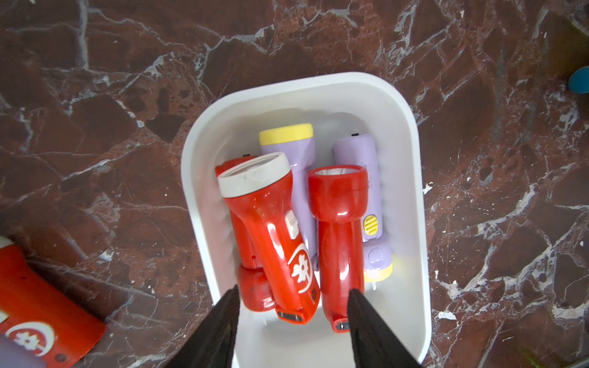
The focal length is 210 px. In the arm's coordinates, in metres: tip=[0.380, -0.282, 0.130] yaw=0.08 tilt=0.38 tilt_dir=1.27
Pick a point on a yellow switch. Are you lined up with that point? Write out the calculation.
Yellow switch: at (371, 225)
Where the gripper would land: (283, 253)
Error right in the picture ≈ 0.080 m
Error up in the picture ≈ 0.006 m
Picture right, in the arm's axes = (cos(yaw), sin(yaw)) = (cos(0.08), sin(0.08)) = (0.997, 0.080)
Picture up, in the arm's axes = (-sin(yaw), cos(yaw)) = (-0.080, 0.997)
Move = error right · picture right + error up · picture up = 0.080 · (0.997, 0.080) + 0.006 · (-0.080, 0.997) = (0.079, 0.012) m
Goal = tip + move = (0.380, -0.282) + (0.079, 0.012) = (0.459, -0.270) m
Length of the move = √(0.079² + 0.012²) = 0.080 m
Lined up (within 0.02 m)? 0.080 ≥ 0.02, so no
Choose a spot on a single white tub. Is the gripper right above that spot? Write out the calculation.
Single white tub: at (319, 81)
Where the gripper would land: (283, 253)
Error right in the picture ≈ 0.025 m
Error up in the picture ≈ 0.106 m
Picture right, in the arm's axes = (cos(yaw), sin(yaw)) = (cos(0.08), sin(0.08)) = (0.997, 0.080)
Picture up, in the arm's axes = (-sin(yaw), cos(yaw)) = (-0.080, 0.997)
Move = error right · picture right + error up · picture up = 0.025 · (0.997, 0.080) + 0.106 · (-0.080, 0.997) = (0.016, 0.108) m
Goal = tip + move = (0.380, -0.282) + (0.016, 0.108) = (0.396, -0.174) m
Length of the move = √(0.016² + 0.108²) = 0.109 m
Lined up (within 0.02 m)? 0.109 ≥ 0.02, so no
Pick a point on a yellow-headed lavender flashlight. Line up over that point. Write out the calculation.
Yellow-headed lavender flashlight: at (287, 139)
Where the gripper would land: (283, 253)
Error right in the picture ≈ 0.006 m
Error up in the picture ≈ 0.073 m
Picture right, in the arm's axes = (cos(yaw), sin(yaw)) = (cos(0.08), sin(0.08)) = (0.997, 0.080)
Picture up, in the arm's axes = (-sin(yaw), cos(yaw)) = (-0.080, 0.997)
Move = error right · picture right + error up · picture up = 0.006 · (0.997, 0.080) + 0.073 · (-0.080, 0.997) = (0.000, 0.073) m
Goal = tip + move = (0.380, -0.282) + (0.000, 0.073) = (0.380, -0.209) m
Length of the move = √(0.000² + 0.073²) = 0.073 m
Lined up before the move (within 0.02 m)? 0.073 ≥ 0.02, so no
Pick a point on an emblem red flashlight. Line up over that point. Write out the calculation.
Emblem red flashlight: at (271, 229)
Where the gripper would land: (283, 253)
Error right in the picture ≈ -0.008 m
Error up in the picture ≈ 0.018 m
Picture right, in the arm's axes = (cos(yaw), sin(yaw)) = (cos(0.08), sin(0.08)) = (0.997, 0.080)
Picture up, in the arm's axes = (-sin(yaw), cos(yaw)) = (-0.080, 0.997)
Move = error right · picture right + error up · picture up = -0.008 · (0.997, 0.080) + 0.018 · (-0.080, 0.997) = (-0.009, 0.017) m
Goal = tip + move = (0.380, -0.282) + (-0.009, 0.017) = (0.371, -0.265) m
Length of the move = √((-0.009)² + 0.017²) = 0.019 m
Lined up before the move (within 0.02 m)? 0.019 < 0.02, so yes
